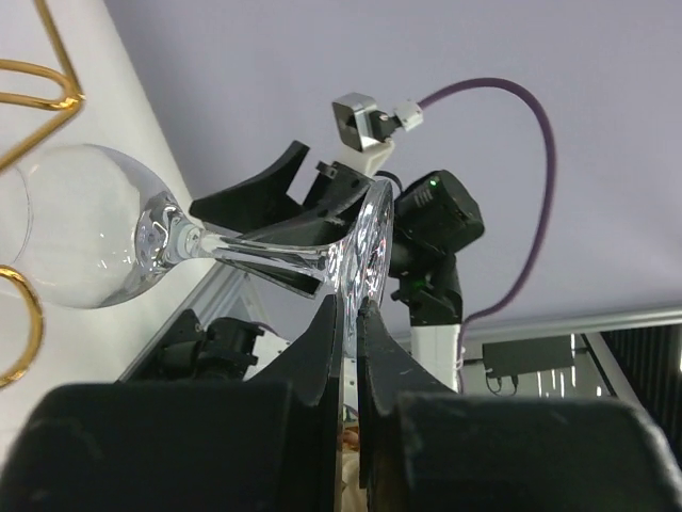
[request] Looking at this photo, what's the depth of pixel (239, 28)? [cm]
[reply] 67.1 centimetres
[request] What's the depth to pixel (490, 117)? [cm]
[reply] 66.7 centimetres
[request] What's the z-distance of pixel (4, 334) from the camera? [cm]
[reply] 41.1 centimetres
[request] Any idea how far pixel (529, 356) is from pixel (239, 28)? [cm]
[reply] 93.4 centimetres
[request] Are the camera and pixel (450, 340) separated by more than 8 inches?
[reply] Yes
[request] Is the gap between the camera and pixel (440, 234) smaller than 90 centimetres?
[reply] Yes
